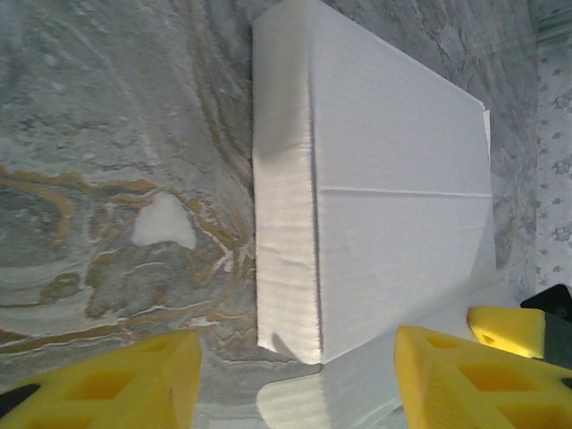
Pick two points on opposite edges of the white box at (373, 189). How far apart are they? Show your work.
Real size ≈ 12.8 cm
Endpoints: (369, 32), (377, 335)
Size in pixels = sqrt((377 - 369)^2 + (335 - 32)^2) = 303 px
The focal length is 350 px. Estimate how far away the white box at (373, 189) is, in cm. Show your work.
Depth = focal length * real size / size in pixels = 350 * 12.8 / 303 = 14.8 cm
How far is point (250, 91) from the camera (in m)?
0.14
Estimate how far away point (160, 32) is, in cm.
11.3
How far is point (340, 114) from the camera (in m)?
0.13
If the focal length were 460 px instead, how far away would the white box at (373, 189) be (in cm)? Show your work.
Depth = focal length * real size / size in pixels = 460 * 12.8 / 303 = 19.4 cm
